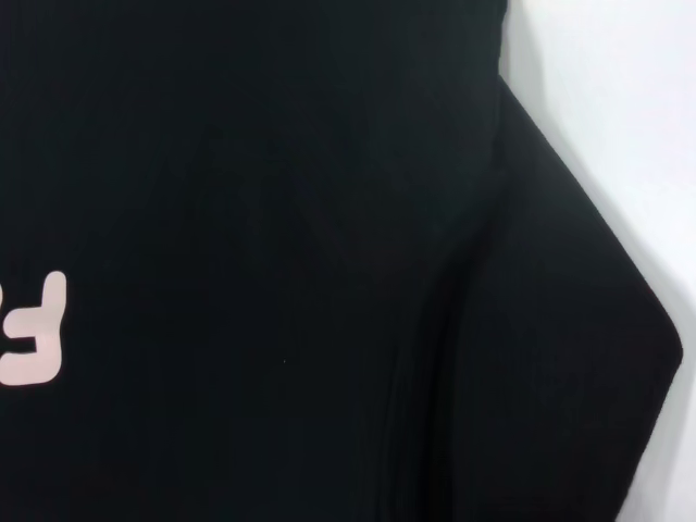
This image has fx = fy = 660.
Q1. Going by depth from the camera, is the point at (443, 209) the nearer one relative to the point at (211, 120)?
A. Yes
B. No
A1. A. Yes

Q2. Which one's further back, the point at (185, 165) or the point at (504, 17)?
A. the point at (185, 165)
B. the point at (504, 17)
A2. A. the point at (185, 165)

Q3. I'm trying to figure out if the point at (37, 213) or the point at (387, 21) is closer to the camera. Which?
A. the point at (387, 21)
B. the point at (37, 213)
A3. A. the point at (387, 21)

Q4. What distance separates the point at (32, 489) from the camera?
A. 16.4 centimetres
B. 25.8 centimetres
A4. B. 25.8 centimetres

Q5. Compute the norm of the vector from the point at (185, 165) to the point at (211, 120).
A. 1.0 centimetres
B. 2.2 centimetres
A5. B. 2.2 centimetres

